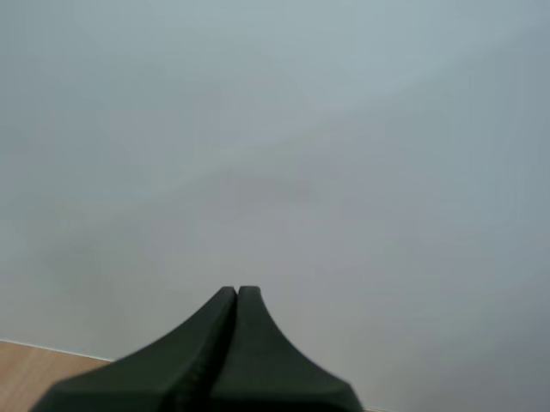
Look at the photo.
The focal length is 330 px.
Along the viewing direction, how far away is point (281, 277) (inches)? 12.5in
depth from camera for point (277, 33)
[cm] 21.1cm
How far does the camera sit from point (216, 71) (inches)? 8.9in
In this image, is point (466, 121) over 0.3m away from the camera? nope
